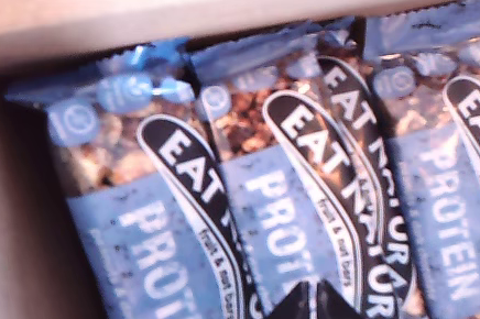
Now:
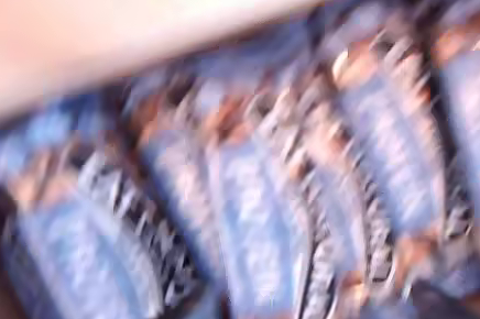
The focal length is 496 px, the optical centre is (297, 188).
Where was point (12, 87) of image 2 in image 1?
out of view
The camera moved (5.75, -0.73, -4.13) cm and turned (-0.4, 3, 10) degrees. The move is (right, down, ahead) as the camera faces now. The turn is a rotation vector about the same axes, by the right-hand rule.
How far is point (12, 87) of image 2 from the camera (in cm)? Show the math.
Same point in image 1: out of view, so can't triangulate
Depth by eye ≈ 13.6 cm
